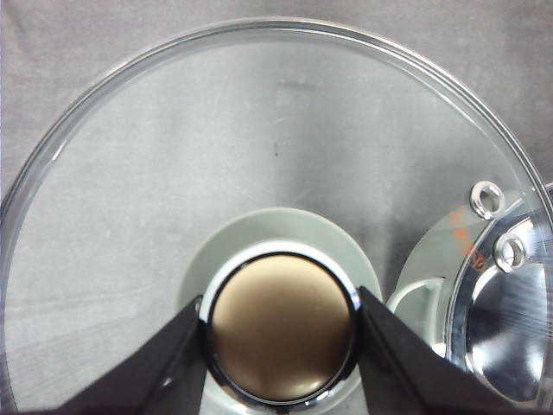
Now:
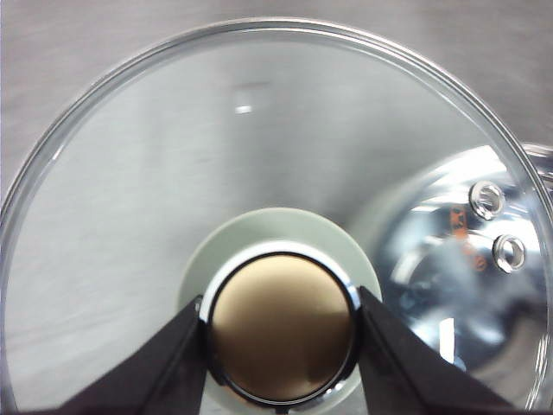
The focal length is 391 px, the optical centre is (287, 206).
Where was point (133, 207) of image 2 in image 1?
[212, 192]
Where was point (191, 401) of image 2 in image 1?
on the gripper
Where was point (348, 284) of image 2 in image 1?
moved
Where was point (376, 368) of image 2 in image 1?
on the gripper
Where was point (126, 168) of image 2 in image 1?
[210, 152]
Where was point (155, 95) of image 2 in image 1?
[245, 84]
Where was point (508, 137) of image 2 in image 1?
moved
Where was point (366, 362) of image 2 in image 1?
on the gripper
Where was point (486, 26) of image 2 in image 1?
out of view
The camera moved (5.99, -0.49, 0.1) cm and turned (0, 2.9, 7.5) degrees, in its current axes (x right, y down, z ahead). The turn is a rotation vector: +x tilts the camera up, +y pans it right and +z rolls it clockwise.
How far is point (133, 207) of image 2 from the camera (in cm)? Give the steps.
Same point in image 1: (212, 192)
Lens distortion: small
Without the rotation = (212, 192) rotated by (0, -2.9, -7.5) degrees = (190, 203)
Shift in x = 190 - 133 = 57 px
Pixels from centre = 190 - 287 = -97 px
Depth = (focal length × move right - pixels from centre × move ahead) / shift = (391 × 5.99 - (-97) × 0.1) / 57 = (2342.09 - (-9.7)) / 57 = 2351.79 / 57 = 41.3 cm
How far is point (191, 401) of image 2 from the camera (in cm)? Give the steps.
Same point in image 1: it moves with the camera, so can't triangulate
Estimated depth ≈ 9.9 cm
